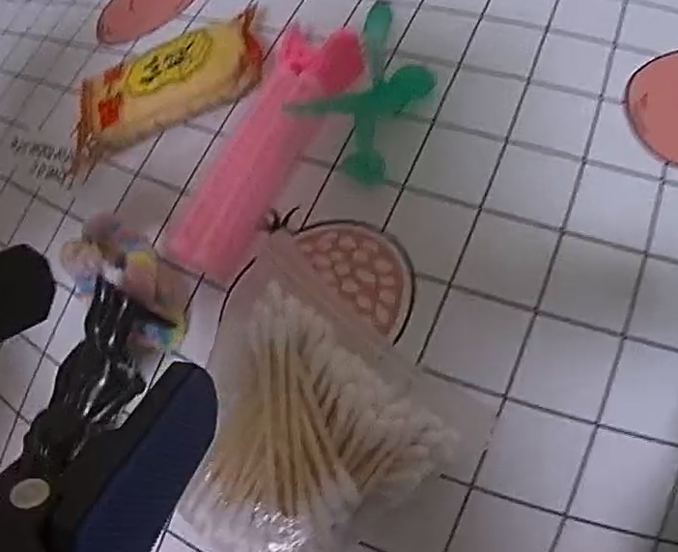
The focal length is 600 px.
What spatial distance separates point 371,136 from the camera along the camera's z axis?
0.684 feet

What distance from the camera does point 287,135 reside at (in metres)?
0.21

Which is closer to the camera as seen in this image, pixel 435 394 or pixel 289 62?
pixel 435 394

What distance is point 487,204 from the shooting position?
7.59 inches

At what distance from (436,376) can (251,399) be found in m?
0.06

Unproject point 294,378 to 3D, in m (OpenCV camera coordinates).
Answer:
(-0.013, 0.028, 0.162)

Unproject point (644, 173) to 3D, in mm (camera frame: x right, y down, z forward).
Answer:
(103, -33, 179)

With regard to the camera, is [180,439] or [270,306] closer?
[180,439]

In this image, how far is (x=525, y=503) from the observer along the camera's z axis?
155mm

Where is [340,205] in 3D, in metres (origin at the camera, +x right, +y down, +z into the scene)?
(0.000, -0.025, 0.209)

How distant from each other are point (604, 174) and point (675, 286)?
0.153ft

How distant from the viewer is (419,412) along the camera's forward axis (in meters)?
0.16

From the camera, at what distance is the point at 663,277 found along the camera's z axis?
165 millimetres

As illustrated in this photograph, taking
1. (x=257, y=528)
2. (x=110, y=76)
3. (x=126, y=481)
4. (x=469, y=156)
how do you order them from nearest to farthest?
1. (x=126, y=481)
2. (x=257, y=528)
3. (x=469, y=156)
4. (x=110, y=76)

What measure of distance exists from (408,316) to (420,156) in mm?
60

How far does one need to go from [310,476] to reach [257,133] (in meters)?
0.12

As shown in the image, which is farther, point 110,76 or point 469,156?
point 110,76

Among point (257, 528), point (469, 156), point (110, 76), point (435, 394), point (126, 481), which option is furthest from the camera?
point (110, 76)

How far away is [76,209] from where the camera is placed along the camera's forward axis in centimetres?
24.9

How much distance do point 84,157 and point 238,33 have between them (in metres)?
0.09

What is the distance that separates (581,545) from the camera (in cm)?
14.5

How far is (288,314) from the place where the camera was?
17.0 cm
